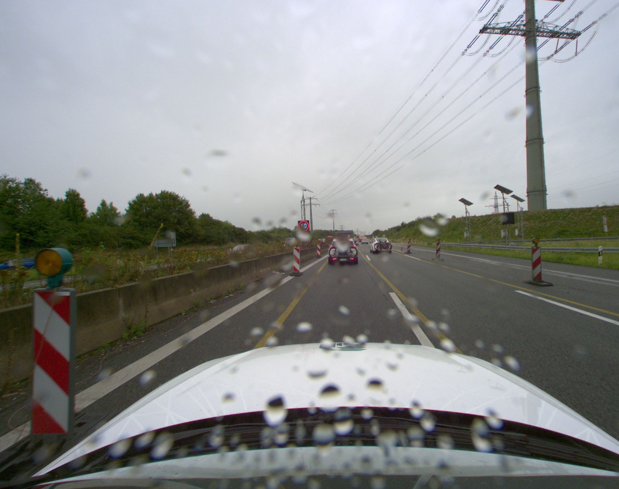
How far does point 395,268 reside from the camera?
45.9ft

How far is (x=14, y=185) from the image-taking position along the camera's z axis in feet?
144

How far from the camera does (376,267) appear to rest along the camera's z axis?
14.6m

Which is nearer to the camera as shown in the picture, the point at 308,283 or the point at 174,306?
the point at 174,306

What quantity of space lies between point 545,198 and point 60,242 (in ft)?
296

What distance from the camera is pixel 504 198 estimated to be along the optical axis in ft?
83.0

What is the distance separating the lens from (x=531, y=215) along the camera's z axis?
4870 centimetres

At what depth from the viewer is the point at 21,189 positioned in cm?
4450

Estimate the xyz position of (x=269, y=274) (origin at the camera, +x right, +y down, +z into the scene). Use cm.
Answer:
(-161, 122, 1207)

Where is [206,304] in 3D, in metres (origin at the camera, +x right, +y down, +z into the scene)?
(-2.37, 1.37, 6.89)

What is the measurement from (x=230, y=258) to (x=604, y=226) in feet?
177

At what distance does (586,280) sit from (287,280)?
401 inches

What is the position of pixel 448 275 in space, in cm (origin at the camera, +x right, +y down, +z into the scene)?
(558, 124, 1069)

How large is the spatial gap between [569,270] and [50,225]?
186ft

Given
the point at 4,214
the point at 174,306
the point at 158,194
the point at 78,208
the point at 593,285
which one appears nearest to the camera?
the point at 174,306

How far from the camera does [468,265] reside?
14.4 meters

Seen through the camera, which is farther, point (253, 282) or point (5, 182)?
point (5, 182)

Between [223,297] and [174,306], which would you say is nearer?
[174,306]

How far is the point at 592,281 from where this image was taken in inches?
325

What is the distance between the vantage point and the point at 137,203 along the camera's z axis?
55314 mm

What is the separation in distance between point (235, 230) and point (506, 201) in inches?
2458

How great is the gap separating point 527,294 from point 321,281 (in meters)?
6.19

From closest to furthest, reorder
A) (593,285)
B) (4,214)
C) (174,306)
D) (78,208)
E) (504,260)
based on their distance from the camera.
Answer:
1. (174,306)
2. (593,285)
3. (504,260)
4. (4,214)
5. (78,208)
